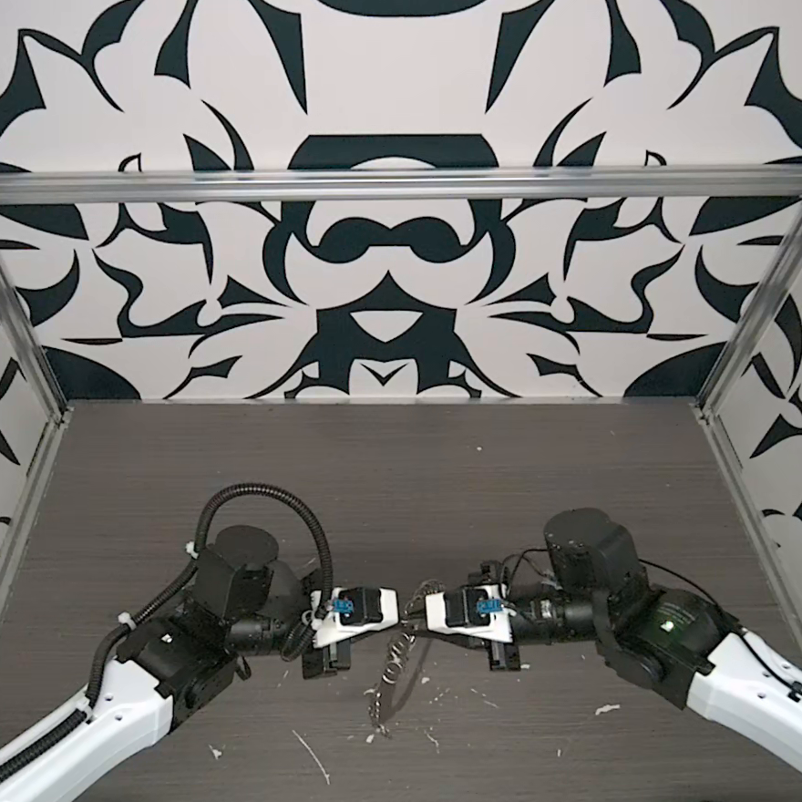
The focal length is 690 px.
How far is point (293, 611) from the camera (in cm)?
65.3
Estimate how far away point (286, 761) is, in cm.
84.9
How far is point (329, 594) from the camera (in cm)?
59.7
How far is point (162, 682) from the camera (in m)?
0.547
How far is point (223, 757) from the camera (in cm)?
85.2
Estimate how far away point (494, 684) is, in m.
0.906
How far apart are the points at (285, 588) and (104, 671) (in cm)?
15.8
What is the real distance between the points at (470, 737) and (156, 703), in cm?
47.1
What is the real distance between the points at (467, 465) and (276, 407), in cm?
34.9
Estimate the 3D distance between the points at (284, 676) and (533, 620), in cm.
41.2
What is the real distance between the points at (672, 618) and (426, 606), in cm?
19.8
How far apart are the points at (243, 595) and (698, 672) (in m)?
0.367
